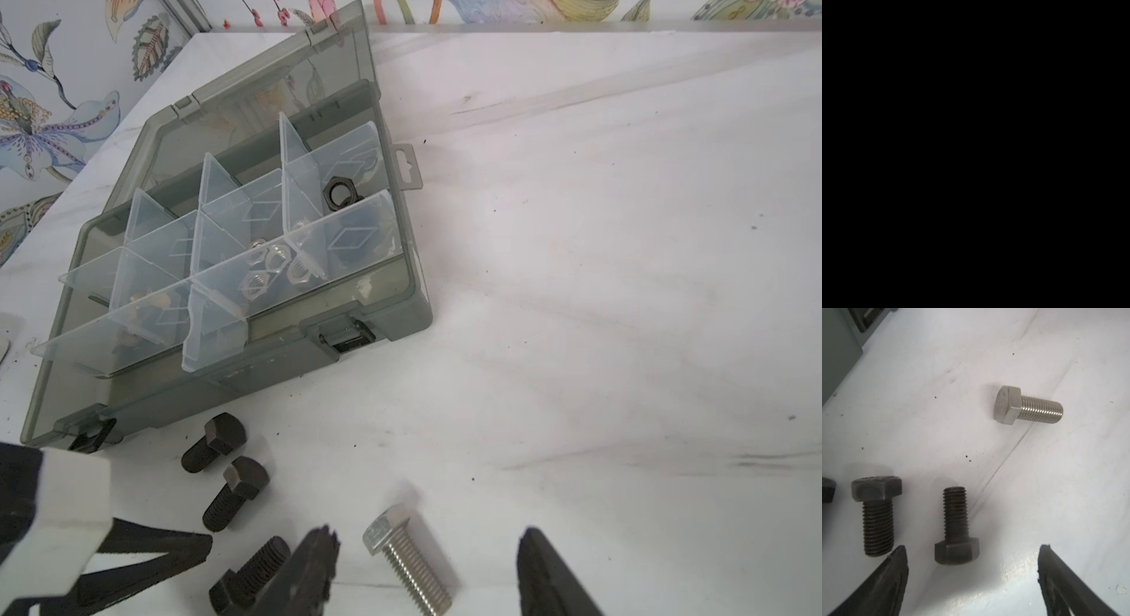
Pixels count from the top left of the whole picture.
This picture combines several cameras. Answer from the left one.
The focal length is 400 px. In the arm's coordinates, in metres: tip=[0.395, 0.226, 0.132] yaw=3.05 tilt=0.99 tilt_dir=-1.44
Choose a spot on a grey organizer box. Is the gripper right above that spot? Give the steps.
Grey organizer box: at (235, 380)
Going straight down, the gripper lands at: (493, 548)
Offset right in the image ≈ -0.154 m
Offset up in the image ≈ 0.092 m
Image right, in the arm's axes = (cos(yaw), sin(yaw)) = (cos(3.05), sin(3.05)) = (-0.996, 0.091)
Image up, in the arm's axes = (-sin(yaw), cos(yaw)) = (-0.091, -0.996)
Move = offset right * image right + offset up * image up = -0.154 * (-0.996, 0.091) + 0.092 * (-0.091, -0.996) = (0.145, -0.106) m
Goal = tip + move = (0.395, 0.226) + (0.145, -0.106) = (0.540, 0.120) m
Distance to move = sqrt(0.145^2 + (-0.106)^2) = 0.180 m
Lined up (within 0.02 m)? 0.180 >= 0.02, so no
